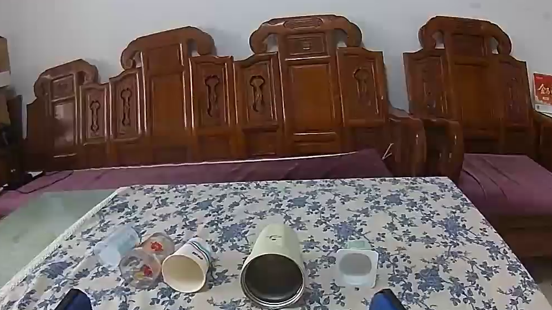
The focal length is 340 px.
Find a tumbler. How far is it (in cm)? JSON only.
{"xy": [274, 269], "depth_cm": 50.0}
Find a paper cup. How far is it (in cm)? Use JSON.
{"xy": [187, 265], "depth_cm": 53.0}
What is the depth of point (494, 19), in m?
1.134
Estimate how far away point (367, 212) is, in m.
0.710
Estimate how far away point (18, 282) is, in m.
0.599
